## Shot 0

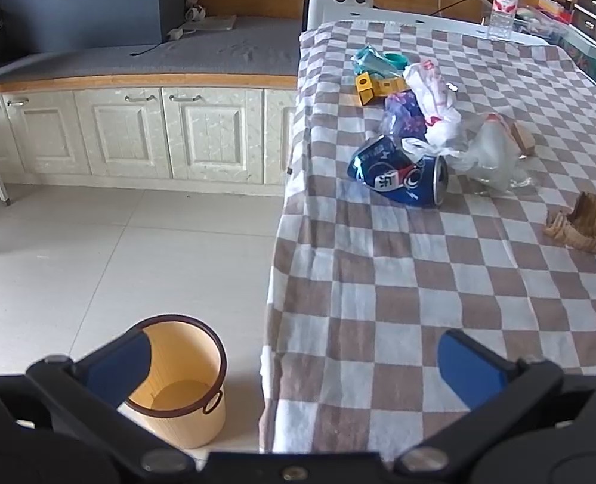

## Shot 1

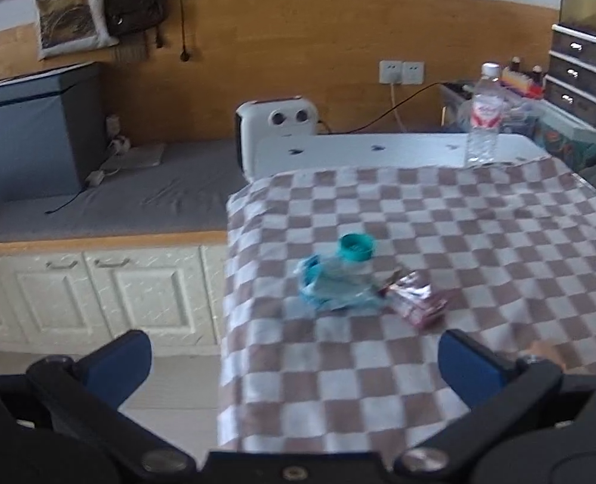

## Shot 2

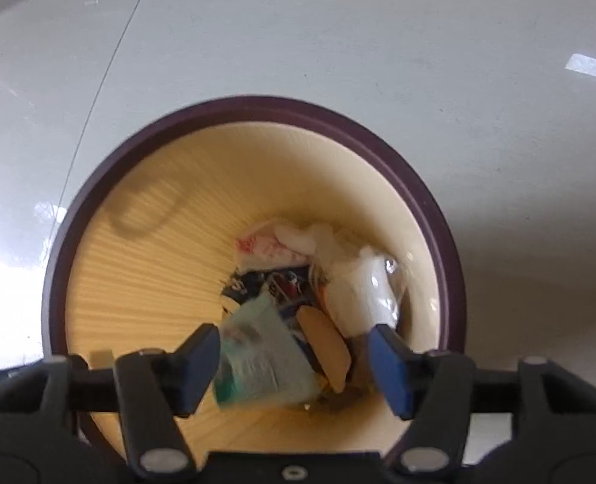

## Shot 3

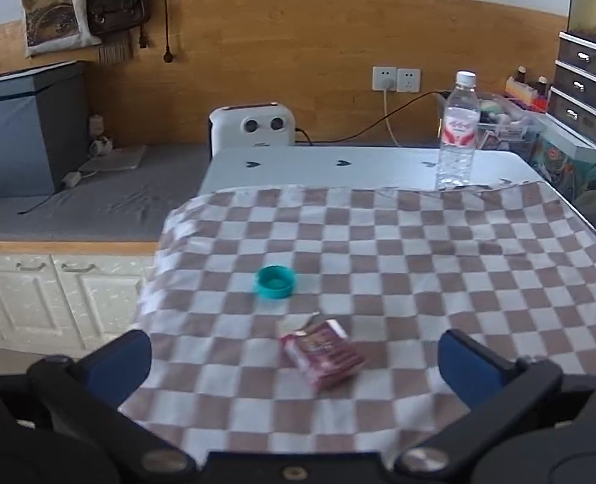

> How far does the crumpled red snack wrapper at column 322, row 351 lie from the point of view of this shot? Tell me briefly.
Somewhere near 42.6cm.
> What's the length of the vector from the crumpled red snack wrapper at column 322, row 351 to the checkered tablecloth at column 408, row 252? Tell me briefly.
Approximately 23.6cm.
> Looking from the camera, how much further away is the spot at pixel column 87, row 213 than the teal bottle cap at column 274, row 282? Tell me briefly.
Estimated 58.0cm.
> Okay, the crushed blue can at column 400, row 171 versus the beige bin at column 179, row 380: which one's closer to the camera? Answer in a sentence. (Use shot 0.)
The crushed blue can sits closer.
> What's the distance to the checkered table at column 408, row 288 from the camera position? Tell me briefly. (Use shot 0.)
Estimated at 38.1cm.
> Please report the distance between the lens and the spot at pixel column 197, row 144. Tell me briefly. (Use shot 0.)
About 150.0cm from the camera.
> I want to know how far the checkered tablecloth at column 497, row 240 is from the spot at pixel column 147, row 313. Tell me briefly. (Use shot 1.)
102.4cm or so.
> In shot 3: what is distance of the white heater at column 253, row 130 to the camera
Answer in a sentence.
The white heater at column 253, row 130 sits about 112.3cm away.
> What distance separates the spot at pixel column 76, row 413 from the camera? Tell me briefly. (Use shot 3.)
Close to 6.8cm.
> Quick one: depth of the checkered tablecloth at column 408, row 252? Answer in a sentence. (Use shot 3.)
That's 60.1cm.
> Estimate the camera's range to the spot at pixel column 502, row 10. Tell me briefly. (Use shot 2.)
Looks like 49.7cm.
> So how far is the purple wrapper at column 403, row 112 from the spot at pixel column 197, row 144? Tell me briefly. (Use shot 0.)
Approximately 108.2cm.
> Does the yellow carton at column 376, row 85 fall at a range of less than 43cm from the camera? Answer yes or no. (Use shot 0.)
No.
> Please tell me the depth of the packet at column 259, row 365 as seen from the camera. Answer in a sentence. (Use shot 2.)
It's roughly 35.5cm from the lens.
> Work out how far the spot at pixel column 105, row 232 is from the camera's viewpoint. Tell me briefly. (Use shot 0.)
Looks like 148.4cm.
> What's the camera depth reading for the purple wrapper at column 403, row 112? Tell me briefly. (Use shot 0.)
54.8cm from the camera.
